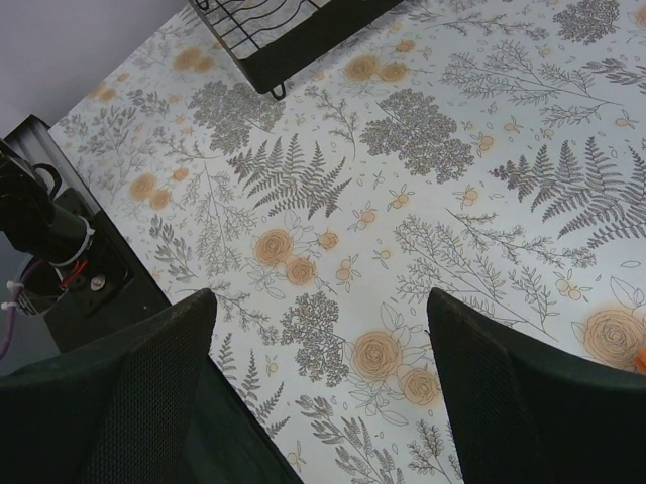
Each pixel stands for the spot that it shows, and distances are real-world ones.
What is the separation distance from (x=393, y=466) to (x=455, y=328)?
0.22 m

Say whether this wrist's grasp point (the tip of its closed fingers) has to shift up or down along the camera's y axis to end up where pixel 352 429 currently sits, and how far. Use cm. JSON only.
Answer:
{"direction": "down", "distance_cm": 12.1}

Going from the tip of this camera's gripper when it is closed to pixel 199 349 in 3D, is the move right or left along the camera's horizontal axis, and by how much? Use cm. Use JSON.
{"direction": "left", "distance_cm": 3.9}

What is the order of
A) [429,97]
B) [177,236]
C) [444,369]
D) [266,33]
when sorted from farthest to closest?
[266,33], [177,236], [429,97], [444,369]

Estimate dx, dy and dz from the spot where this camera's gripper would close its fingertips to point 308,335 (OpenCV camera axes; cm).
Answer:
(-1.2, 5.8, 19.6)

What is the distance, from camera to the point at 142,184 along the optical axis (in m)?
0.49

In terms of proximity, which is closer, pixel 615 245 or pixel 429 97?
pixel 615 245

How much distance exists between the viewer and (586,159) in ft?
1.09

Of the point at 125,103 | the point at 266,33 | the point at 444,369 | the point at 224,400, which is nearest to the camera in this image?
the point at 444,369

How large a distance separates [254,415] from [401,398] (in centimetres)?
12.3

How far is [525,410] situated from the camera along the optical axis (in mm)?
76

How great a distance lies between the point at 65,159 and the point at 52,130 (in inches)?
3.16

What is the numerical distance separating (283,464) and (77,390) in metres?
0.29

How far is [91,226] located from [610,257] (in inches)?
20.85

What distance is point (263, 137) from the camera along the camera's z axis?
460 mm

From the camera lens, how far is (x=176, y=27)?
62.3cm

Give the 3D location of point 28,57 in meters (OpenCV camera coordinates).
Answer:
(-0.440, -0.282, 0.586)

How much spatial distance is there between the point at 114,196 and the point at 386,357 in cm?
39.6

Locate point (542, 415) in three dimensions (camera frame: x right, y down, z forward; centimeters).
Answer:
(3.9, 3.0, 7.0)

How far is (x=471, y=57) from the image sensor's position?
0.41 metres

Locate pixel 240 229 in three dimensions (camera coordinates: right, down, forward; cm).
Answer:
(-8.6, -1.8, 41.6)

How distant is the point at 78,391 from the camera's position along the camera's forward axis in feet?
0.22

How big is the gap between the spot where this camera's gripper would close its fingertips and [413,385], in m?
0.19

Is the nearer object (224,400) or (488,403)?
(488,403)

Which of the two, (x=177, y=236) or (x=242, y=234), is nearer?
(x=242, y=234)

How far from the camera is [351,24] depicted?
0.44m

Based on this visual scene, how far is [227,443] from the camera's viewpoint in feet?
1.08
